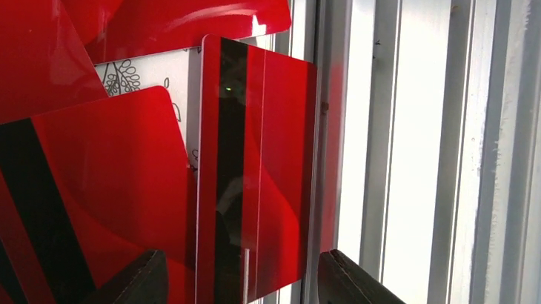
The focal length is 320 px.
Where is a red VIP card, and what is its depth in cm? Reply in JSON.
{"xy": [257, 101], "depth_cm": 10.2}
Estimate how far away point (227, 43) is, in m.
0.096
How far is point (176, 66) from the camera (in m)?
0.095
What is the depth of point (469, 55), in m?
0.114
